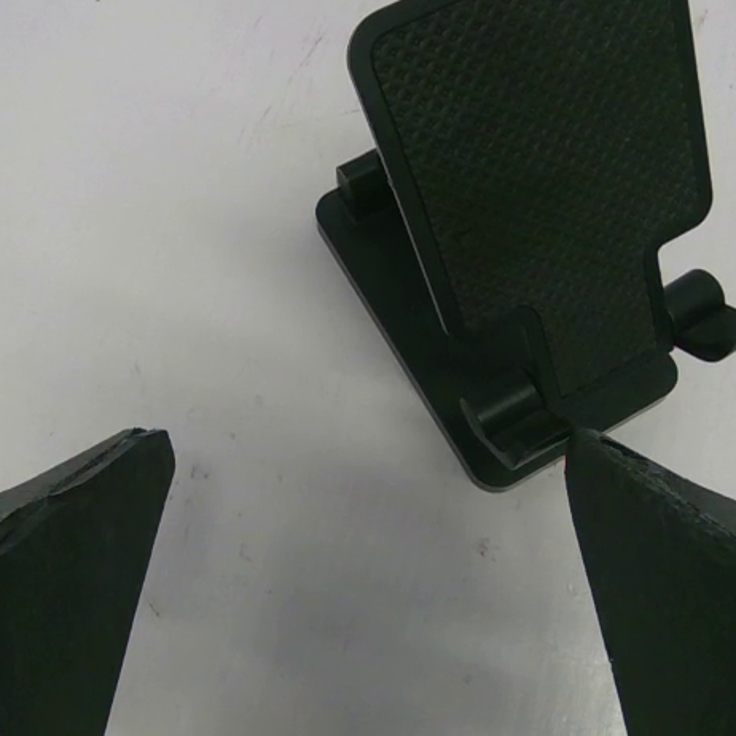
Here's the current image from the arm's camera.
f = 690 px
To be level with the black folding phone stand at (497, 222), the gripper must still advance 3.6 centimeters.
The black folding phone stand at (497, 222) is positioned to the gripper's right.
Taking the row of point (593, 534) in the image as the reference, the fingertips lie above it.
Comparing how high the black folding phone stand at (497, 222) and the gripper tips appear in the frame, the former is higher.
